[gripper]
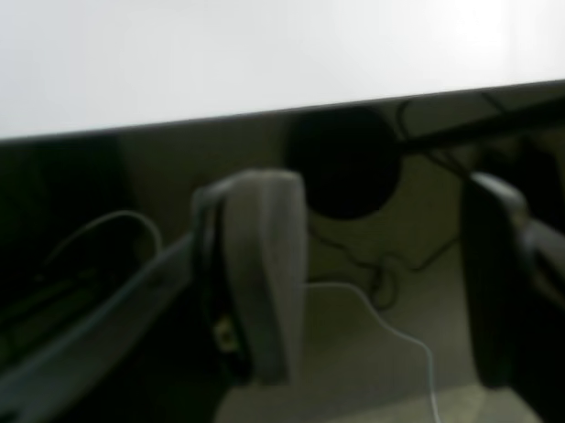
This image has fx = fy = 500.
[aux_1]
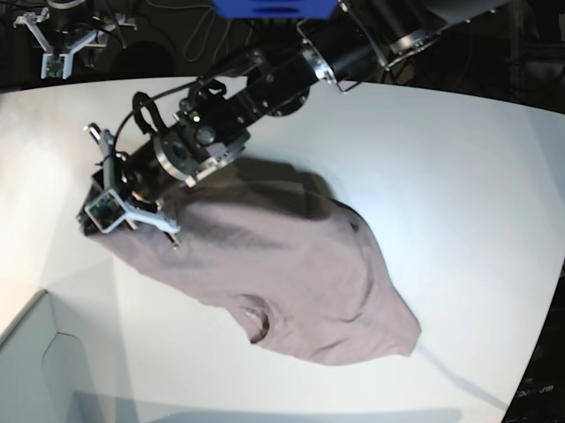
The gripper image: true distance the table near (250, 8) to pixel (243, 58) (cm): 1.9
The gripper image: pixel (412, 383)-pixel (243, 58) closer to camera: pixel (243, 58)
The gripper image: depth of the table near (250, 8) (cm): 20.1
